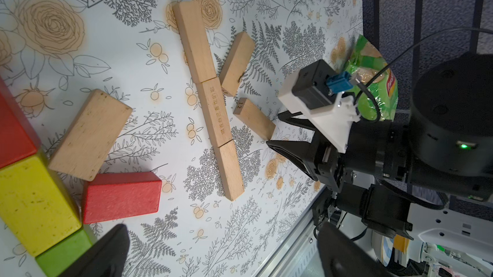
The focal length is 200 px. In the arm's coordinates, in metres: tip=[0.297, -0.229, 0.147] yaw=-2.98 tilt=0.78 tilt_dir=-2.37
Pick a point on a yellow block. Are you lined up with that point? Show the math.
Yellow block: pixel (27, 195)
Spot straight below the gripper: (147, 175)
Error right in the picture ≈ -0.077 m
Error up in the picture ≈ 0.004 m
Picture right, in the arm's axes = (cos(yaw), sin(yaw)) = (cos(-2.98), sin(-2.98)) = (-0.987, -0.161)
Picture up, in the arm's axes = (-sin(yaw), cos(yaw)) = (0.161, -0.987)
Move = error right × picture right + error up × picture up = -0.077 × (-0.987, -0.161) + 0.004 × (0.161, -0.987) = (0.077, 0.008) m
Goal = tip + move = (0.297, -0.229) + (0.077, 0.008) = (0.374, -0.221) m
Length of the move = √(0.077² + 0.008²) = 0.077 m
Lined up (within 0.02 m)? 0.077 ≥ 0.02, so no
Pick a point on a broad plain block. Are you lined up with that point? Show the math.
Broad plain block: pixel (90, 134)
Spot straight below the gripper: (147, 175)
Error right in the picture ≈ -0.043 m
Error up in the picture ≈ 0.039 m
Picture right, in the arm's axes = (cos(yaw), sin(yaw)) = (cos(-2.98), sin(-2.98)) = (-0.987, -0.161)
Picture up, in the arm's axes = (-sin(yaw), cos(yaw)) = (0.161, -0.987)
Move = error right × picture right + error up × picture up = -0.043 × (-0.987, -0.161) + 0.039 × (0.161, -0.987) = (0.049, -0.032) m
Goal = tip + move = (0.297, -0.229) + (0.049, -0.032) = (0.346, -0.261) m
Length of the move = √(0.049² + (-0.032)²) = 0.059 m
Lined up (within 0.02 m)? 0.059 ≥ 0.02, so no
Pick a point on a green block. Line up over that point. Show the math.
Green block: pixel (66, 253)
Spot straight below the gripper: (147, 175)
Error right in the picture ≈ -0.059 m
Error up in the picture ≈ -0.039 m
Picture right, in the arm's axes = (cos(yaw), sin(yaw)) = (cos(-2.98), sin(-2.98)) = (-0.987, -0.161)
Picture up, in the arm's axes = (-sin(yaw), cos(yaw)) = (0.161, -0.987)
Move = error right × picture right + error up × picture up = -0.059 × (-0.987, -0.161) + (-0.039) × (0.161, -0.987) = (0.052, 0.048) m
Goal = tip + move = (0.297, -0.229) + (0.052, 0.048) = (0.349, -0.181) m
Length of the move = √(0.052² + 0.048²) = 0.071 m
Lined up before the move (within 0.02 m)? 0.071 ≥ 0.02, so no
